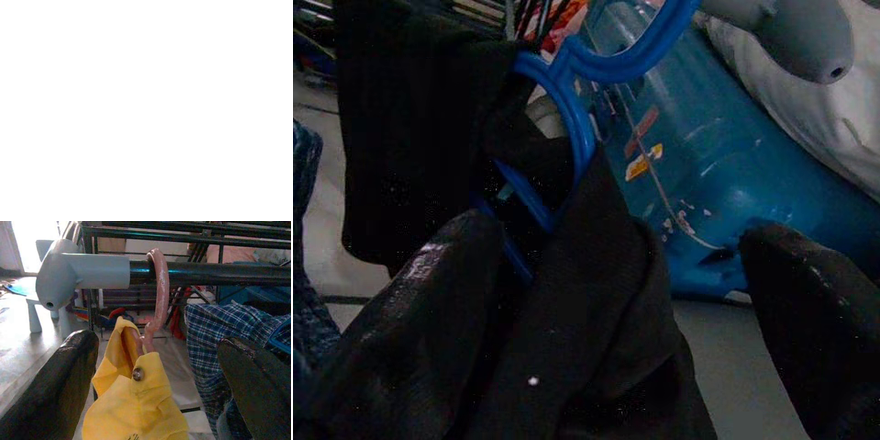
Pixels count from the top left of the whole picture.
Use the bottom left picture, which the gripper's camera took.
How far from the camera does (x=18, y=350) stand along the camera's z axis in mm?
1139

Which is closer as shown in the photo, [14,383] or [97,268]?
[97,268]

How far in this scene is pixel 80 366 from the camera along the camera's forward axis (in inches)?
2.82

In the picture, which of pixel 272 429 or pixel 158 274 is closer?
pixel 272 429

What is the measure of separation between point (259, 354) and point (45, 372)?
81 millimetres

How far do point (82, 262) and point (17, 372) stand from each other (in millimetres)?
1148

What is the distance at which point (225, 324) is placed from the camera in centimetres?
24.8

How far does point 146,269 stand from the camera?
0.135m

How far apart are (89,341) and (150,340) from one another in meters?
0.091

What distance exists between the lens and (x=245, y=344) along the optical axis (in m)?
0.080

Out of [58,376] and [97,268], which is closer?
[58,376]

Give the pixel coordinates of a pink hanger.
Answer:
(160,290)

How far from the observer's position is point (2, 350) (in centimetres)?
113.1

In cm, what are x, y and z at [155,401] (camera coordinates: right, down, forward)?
(0.7, 5.9, 15.3)

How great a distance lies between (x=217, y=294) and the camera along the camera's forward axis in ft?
2.802

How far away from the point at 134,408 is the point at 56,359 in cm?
11.1

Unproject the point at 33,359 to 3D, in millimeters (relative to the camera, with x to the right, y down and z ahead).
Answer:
(-684, 175, 1094)

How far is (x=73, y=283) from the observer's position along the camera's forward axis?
0.357 ft
